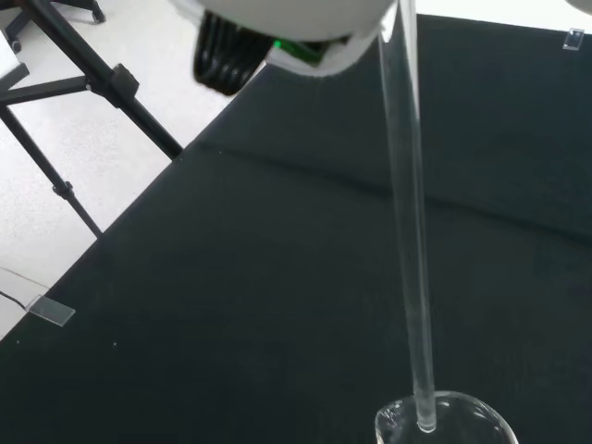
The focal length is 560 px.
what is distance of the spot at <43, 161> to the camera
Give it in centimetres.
105.1
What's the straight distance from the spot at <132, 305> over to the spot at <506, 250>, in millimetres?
327
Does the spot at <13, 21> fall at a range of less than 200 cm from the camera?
No.
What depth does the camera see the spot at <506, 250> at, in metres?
0.487
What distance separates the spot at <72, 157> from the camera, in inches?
76.3
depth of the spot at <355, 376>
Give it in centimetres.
42.5
